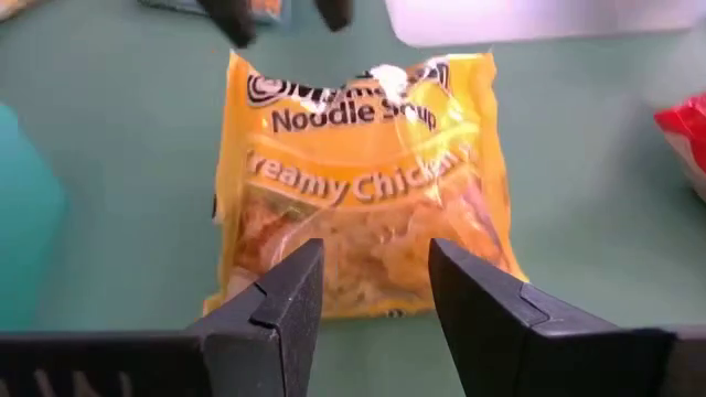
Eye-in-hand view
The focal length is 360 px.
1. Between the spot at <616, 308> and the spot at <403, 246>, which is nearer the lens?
spot at <403, 246>
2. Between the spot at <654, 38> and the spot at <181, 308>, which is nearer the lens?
spot at <181, 308>
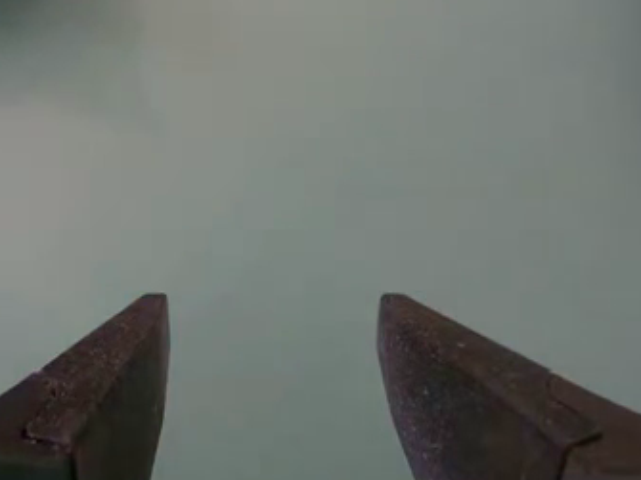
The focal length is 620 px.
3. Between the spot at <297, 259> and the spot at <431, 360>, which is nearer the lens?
spot at <431, 360>
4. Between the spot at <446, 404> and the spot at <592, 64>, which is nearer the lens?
spot at <446, 404>
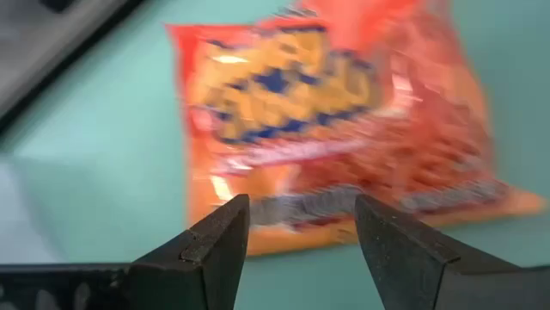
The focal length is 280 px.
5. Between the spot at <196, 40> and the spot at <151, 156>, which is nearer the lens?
spot at <196, 40>
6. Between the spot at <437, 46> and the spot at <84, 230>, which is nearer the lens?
spot at <437, 46>
